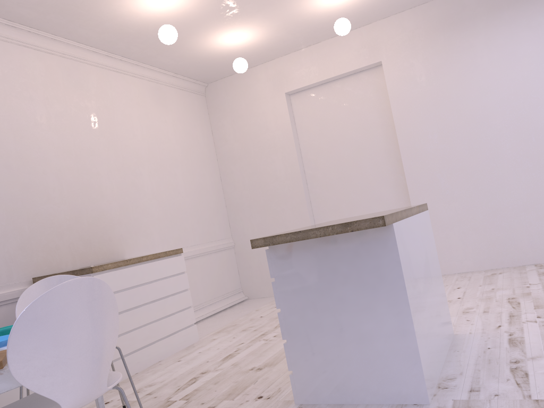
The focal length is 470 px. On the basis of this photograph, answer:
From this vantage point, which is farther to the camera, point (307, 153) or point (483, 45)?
point (307, 153)

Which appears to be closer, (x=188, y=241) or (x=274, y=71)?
(x=188, y=241)

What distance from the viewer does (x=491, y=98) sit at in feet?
15.9

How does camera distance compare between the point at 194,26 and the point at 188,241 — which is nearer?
the point at 194,26

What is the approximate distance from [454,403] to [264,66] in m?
4.83

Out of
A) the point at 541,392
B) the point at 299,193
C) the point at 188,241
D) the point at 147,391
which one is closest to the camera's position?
the point at 541,392

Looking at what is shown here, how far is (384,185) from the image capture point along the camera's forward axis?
18.1ft

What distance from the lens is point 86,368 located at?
5.02 ft

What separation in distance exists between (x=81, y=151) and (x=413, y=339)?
3458 mm

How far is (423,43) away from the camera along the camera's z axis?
5119mm

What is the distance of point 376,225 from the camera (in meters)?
1.98

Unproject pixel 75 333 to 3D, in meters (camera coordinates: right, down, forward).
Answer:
(-0.63, 0.41, 1.50)

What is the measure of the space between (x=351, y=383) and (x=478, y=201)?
3395 millimetres

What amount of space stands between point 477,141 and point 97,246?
12.9 ft

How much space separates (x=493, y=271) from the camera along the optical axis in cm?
478

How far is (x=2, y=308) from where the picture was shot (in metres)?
3.42

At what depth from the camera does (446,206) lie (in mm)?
5092

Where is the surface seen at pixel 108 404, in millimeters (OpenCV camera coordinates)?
(-1008, 1234, 2906)

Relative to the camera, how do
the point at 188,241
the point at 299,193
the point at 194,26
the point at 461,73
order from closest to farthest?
the point at 194,26, the point at 461,73, the point at 188,241, the point at 299,193

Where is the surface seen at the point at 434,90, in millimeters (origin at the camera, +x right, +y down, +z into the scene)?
(1754, -1226, 5092)

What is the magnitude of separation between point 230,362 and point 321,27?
3.70 m

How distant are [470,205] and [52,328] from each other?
4.51 m

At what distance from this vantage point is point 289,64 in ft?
19.1
